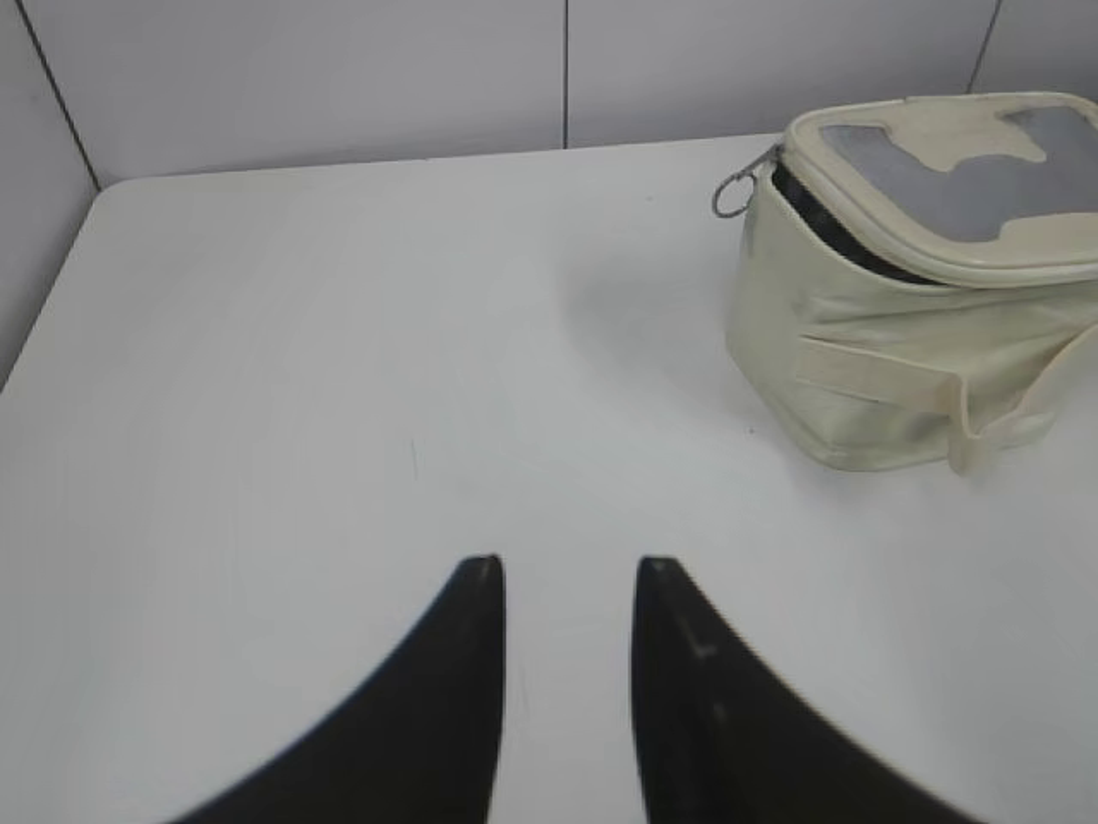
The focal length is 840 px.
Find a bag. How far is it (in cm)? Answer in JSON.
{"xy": [910, 290], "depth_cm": 36.0}
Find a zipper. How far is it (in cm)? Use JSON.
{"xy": [860, 239], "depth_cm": 37.2}
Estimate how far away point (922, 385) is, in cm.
39.6
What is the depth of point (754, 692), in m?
0.082
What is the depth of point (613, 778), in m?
0.340
